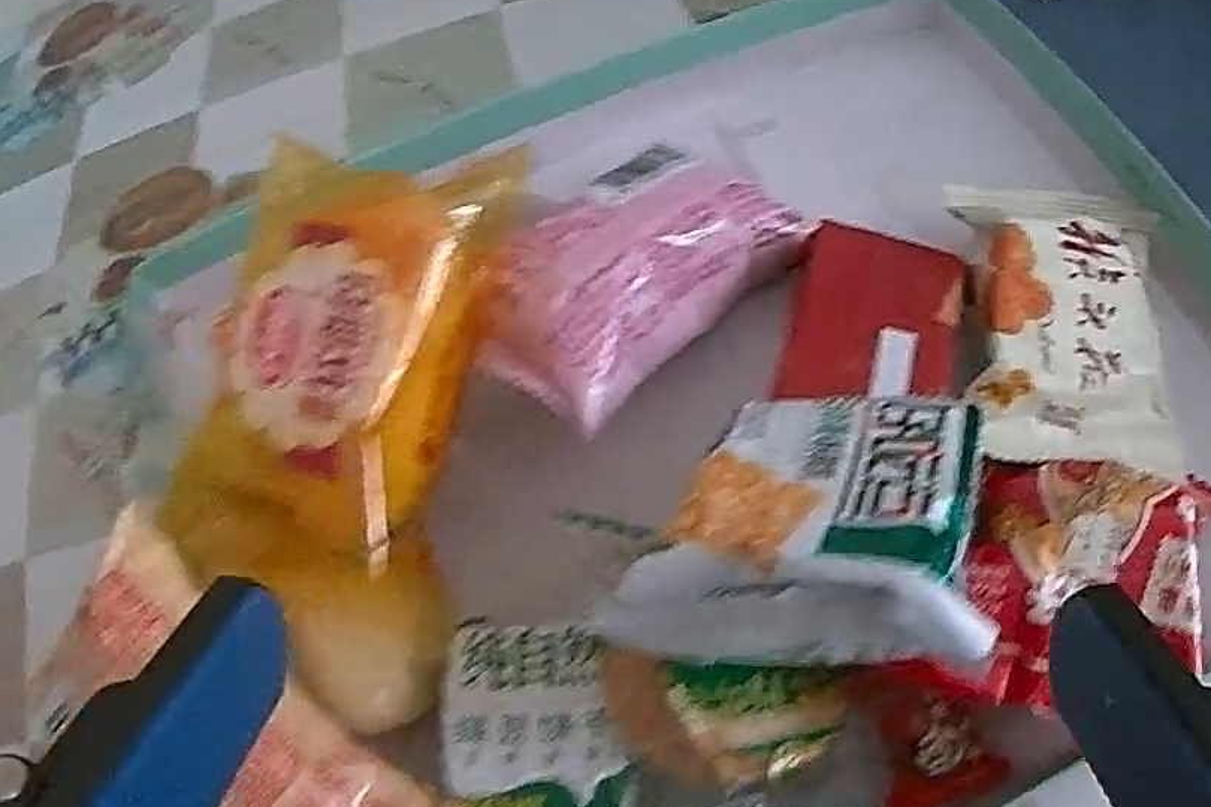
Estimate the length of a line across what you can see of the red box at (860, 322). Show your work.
Real size ≈ 4.2 cm
Edges: (789, 307), (960, 345)
Apparent size = √((960 - 789)² + (345 - 307)²) = 175 px
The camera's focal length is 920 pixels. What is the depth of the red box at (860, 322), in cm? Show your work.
Distance = focal length × real size / apparent size = 920 × 4.2 / 175 = 22.1 cm
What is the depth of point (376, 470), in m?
0.164
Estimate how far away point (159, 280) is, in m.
0.256
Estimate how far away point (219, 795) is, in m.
0.081
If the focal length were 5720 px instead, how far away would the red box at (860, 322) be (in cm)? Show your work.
Distance = focal length × real size / apparent size = 5720 × 4.2 / 175 = 137.3 cm
